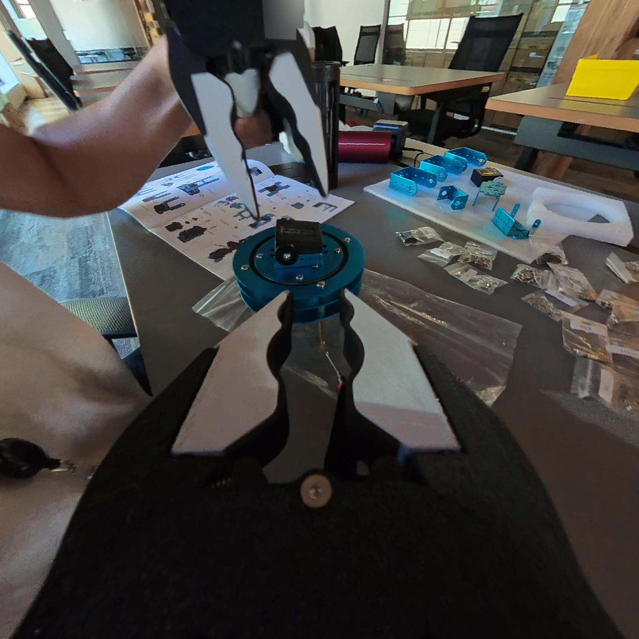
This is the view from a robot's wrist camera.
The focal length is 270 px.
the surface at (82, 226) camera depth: 204.9 centimetres
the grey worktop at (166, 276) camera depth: 35.4 centimetres
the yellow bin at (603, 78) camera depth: 95.6 centimetres
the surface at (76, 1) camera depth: 437.8 centimetres
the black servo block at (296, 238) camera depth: 22.2 centimetres
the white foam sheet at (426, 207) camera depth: 45.6 centimetres
